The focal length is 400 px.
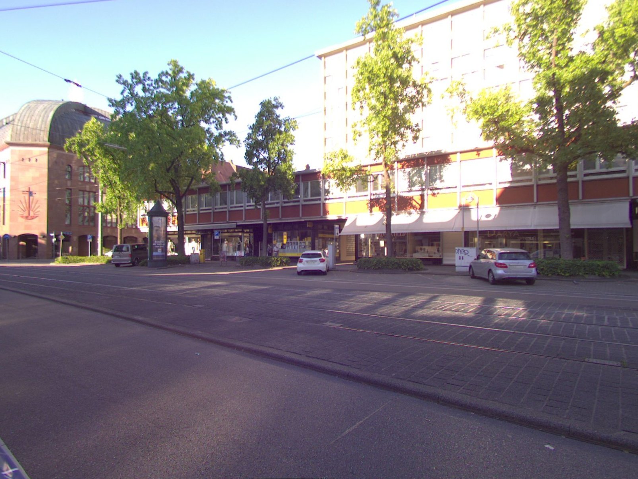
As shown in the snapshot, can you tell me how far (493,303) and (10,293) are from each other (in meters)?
14.7

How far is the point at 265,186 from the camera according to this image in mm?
30227

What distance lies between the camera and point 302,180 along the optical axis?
3506cm

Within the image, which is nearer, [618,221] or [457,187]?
[618,221]

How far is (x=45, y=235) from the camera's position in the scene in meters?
54.6

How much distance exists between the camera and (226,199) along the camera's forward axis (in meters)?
46.0

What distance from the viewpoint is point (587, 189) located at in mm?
23772

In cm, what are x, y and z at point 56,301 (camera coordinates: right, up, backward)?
(-698, -161, -1013)

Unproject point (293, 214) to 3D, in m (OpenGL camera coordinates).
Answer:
(-2.34, 2.13, -35.57)

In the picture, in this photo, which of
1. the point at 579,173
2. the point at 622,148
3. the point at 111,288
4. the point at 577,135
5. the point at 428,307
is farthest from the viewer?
the point at 579,173

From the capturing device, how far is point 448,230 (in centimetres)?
2694

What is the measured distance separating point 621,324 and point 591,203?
767 inches

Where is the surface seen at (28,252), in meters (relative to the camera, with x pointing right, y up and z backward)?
(-45.94, -2.06, -60.10)

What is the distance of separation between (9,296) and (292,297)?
346 inches

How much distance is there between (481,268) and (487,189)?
9.36 meters

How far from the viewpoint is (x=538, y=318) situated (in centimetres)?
799

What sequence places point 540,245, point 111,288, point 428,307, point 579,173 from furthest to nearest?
1. point 540,245
2. point 579,173
3. point 111,288
4. point 428,307

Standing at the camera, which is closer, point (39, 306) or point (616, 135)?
point (39, 306)

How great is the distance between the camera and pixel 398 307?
9267 millimetres

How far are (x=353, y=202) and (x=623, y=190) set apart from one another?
1681cm

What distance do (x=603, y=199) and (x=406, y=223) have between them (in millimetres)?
11344

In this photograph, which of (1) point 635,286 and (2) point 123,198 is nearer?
(1) point 635,286

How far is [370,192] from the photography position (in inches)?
1245
